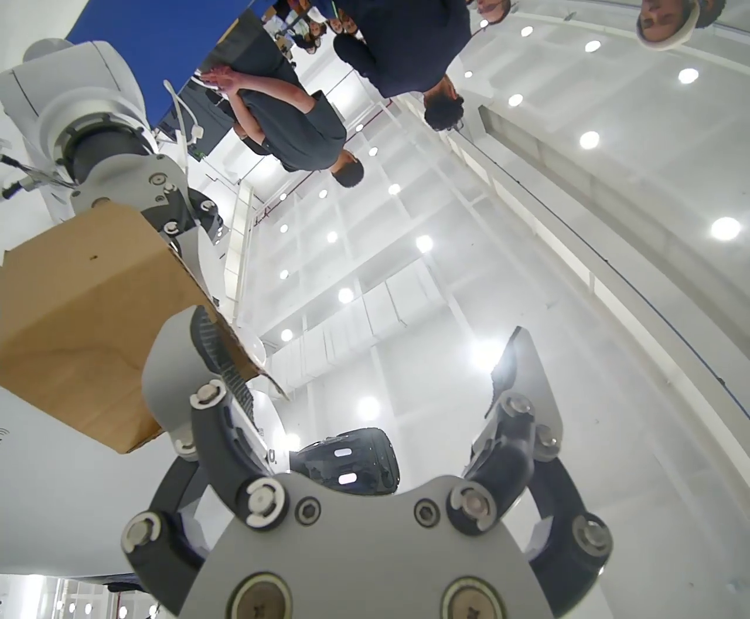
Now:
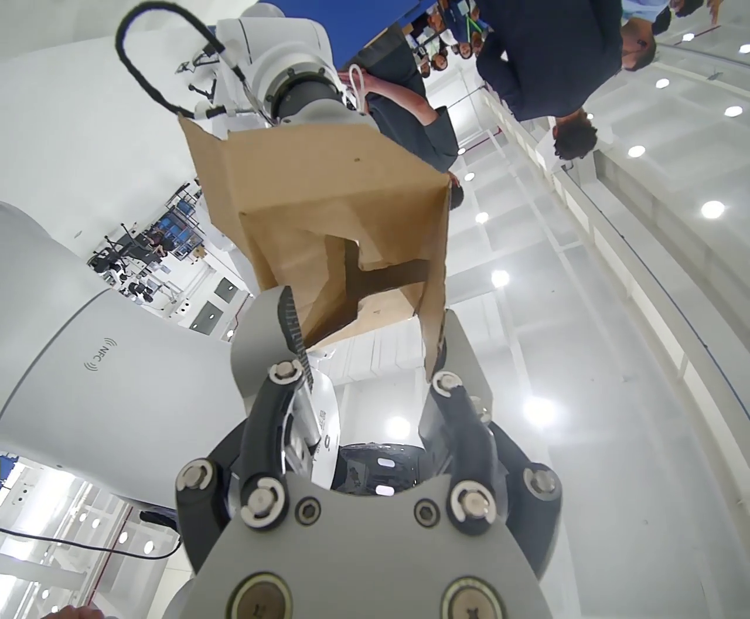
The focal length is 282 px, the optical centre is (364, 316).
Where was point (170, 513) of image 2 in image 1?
[129, 578]
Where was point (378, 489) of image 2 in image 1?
[341, 478]
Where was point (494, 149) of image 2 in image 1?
[389, 121]
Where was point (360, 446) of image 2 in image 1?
[316, 445]
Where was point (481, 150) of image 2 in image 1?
[378, 123]
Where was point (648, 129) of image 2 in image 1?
[522, 77]
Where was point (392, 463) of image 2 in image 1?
[349, 450]
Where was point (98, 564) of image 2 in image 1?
out of view
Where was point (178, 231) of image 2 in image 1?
hidden
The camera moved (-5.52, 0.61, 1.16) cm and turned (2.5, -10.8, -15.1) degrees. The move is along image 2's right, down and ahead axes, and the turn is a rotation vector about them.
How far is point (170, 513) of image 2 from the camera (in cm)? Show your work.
Same point in image 1: (129, 578)
Lens distortion: too large to triangulate
Depth by eye ≈ 31.6 cm
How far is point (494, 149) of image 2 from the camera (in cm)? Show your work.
Same point in image 1: (389, 121)
Lens distortion: small
Without the rotation = (389, 121) rotated by (-2.5, 10.8, 15.1) degrees = (493, 149)
Parallax in x = 493 - 494 = -1 px, too small to triangulate
Depth by eye ≈ 698.0 cm
